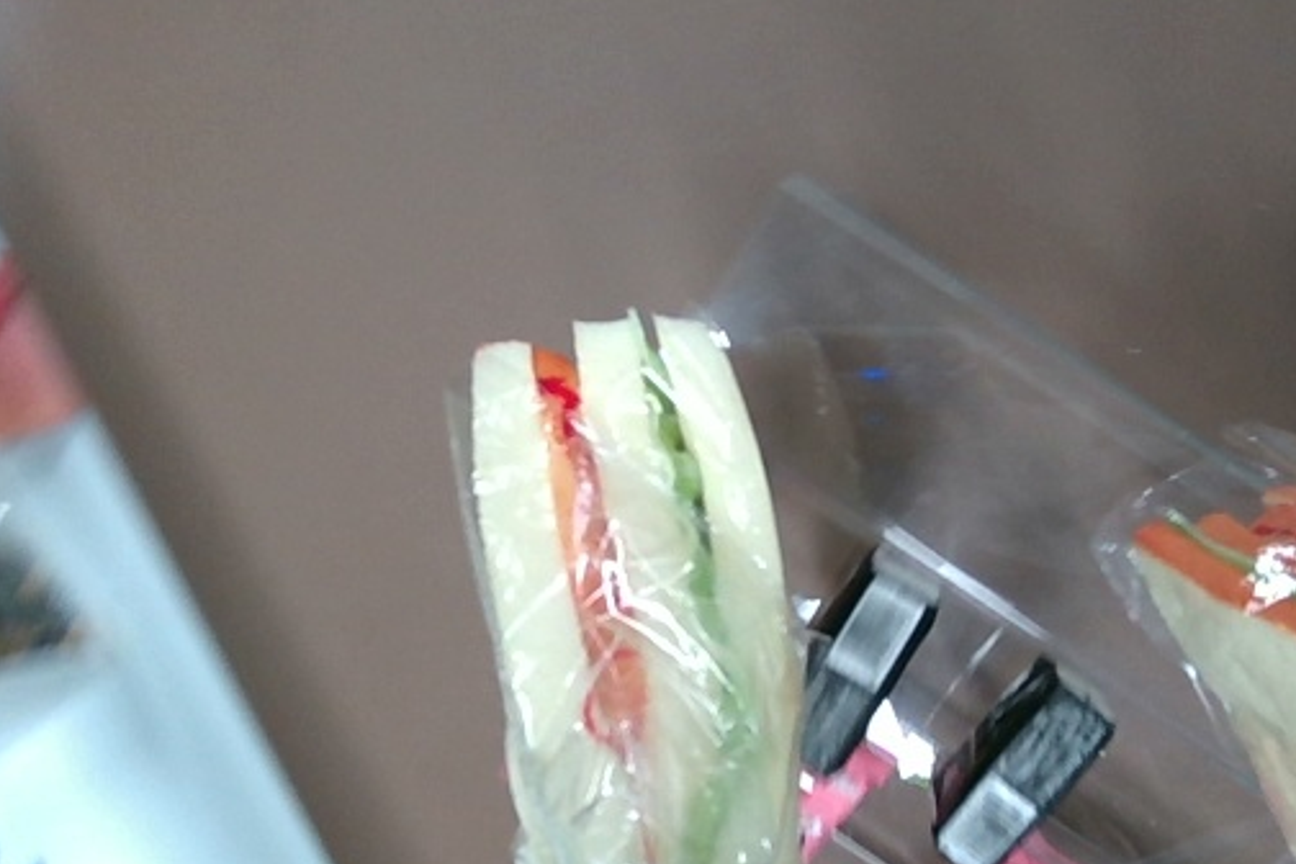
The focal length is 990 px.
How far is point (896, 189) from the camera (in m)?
0.429
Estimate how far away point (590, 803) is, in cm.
12.7
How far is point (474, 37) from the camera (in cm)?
44.5
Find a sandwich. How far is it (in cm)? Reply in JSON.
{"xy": [631, 554], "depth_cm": 13.8}
